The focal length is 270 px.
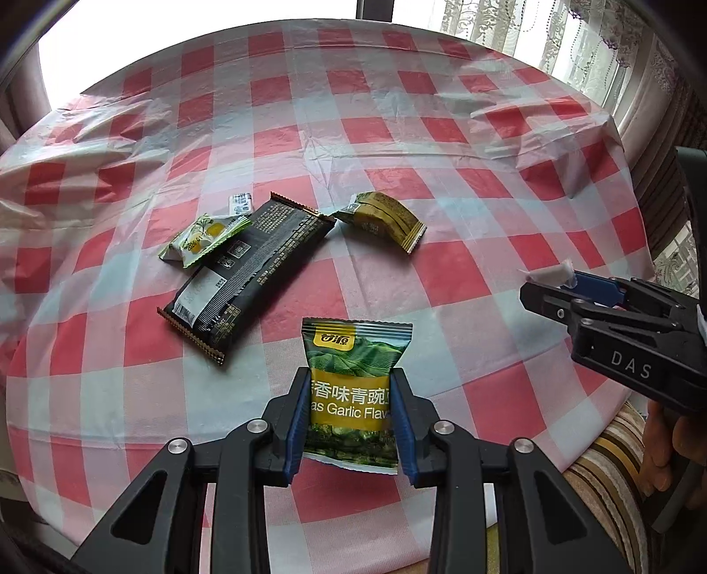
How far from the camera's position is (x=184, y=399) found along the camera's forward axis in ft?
0.46

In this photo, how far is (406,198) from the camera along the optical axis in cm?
23.7

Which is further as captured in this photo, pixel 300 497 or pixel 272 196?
pixel 272 196

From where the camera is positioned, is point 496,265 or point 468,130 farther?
point 468,130

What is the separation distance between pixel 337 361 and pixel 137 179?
0.35m

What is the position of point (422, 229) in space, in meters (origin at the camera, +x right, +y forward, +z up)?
(0.060, 0.213, 0.063)

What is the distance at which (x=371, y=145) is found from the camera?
0.28 meters

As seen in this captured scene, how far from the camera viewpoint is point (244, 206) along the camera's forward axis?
0.20 meters

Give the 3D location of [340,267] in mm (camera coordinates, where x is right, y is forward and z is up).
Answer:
(-6, 193, 27)

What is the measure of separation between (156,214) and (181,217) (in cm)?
3.8

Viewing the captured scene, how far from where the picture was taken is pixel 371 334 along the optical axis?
124 mm

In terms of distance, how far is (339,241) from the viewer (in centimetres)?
20.4

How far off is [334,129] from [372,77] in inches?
5.42

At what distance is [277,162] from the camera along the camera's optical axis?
0.26 m

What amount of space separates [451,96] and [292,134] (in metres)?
0.26

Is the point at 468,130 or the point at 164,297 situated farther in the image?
the point at 468,130

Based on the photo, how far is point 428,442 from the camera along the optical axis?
0.242ft

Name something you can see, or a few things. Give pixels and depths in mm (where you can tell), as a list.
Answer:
- tiny white sachet (241,203): 202 mm
- striped cushion (606,468)
- olive-yellow packet (382,219): 187 mm
- checked tablecloth (309,133): 280 mm
- green garlic pea packet (354,367): 116 mm
- long black packet (248,270): 170 mm
